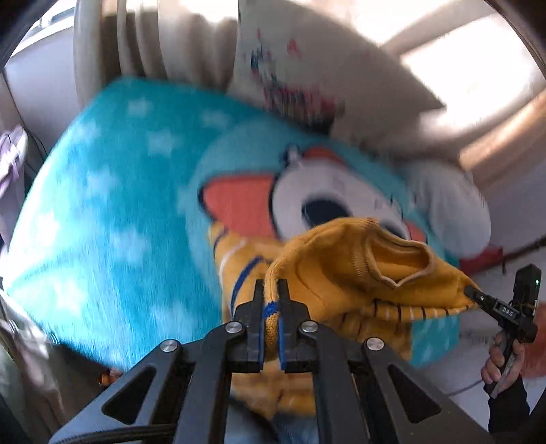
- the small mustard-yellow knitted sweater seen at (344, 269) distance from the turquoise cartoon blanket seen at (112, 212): 276 mm
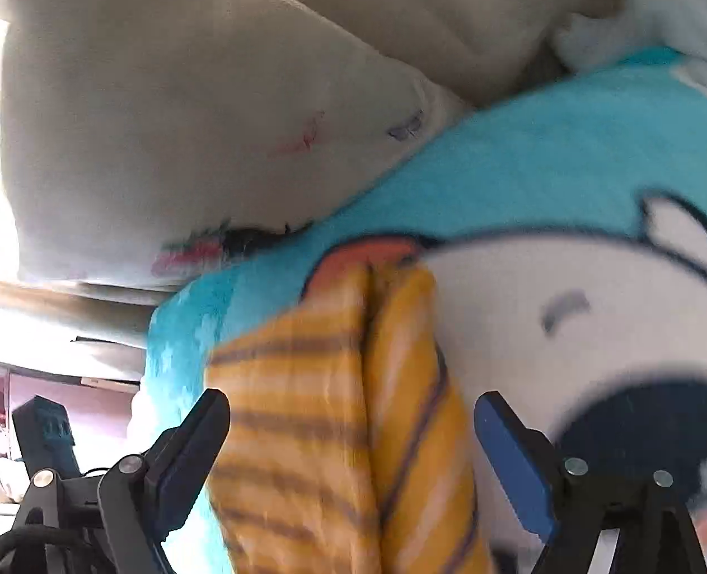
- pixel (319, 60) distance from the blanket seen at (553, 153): 126 mm
